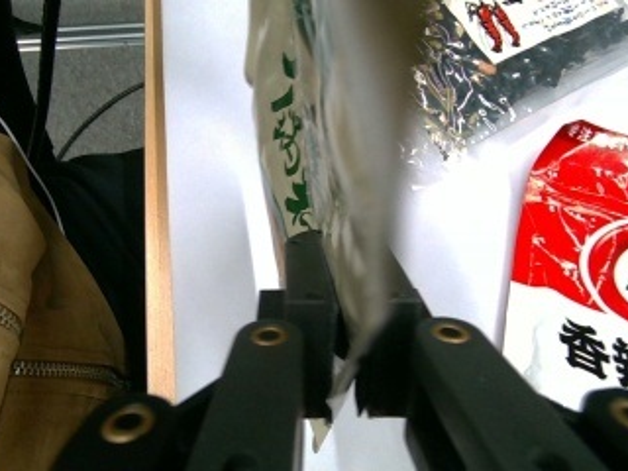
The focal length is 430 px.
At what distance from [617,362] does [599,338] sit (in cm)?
1.2

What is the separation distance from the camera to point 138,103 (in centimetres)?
107.4

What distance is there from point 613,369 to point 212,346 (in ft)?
0.613

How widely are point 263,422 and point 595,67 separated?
0.328 meters

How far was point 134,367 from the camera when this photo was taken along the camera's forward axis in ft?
0.874

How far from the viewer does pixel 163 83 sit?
0.884ft

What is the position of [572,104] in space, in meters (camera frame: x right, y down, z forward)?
(0.163, -0.083, 0.276)

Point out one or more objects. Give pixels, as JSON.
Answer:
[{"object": "packet", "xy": [342, 128]}]

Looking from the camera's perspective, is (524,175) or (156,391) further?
(524,175)

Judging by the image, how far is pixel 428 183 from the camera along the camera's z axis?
248mm

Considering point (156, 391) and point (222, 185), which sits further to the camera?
point (222, 185)

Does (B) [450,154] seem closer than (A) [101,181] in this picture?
Yes

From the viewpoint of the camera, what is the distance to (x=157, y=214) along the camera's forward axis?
233mm

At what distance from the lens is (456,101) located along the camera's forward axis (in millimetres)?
256

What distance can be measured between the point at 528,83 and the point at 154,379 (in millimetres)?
271

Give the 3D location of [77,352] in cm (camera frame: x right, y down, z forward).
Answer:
(-12.5, 6.2, 21.8)

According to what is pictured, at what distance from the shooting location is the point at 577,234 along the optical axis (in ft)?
0.763

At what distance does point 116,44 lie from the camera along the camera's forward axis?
1.157 m
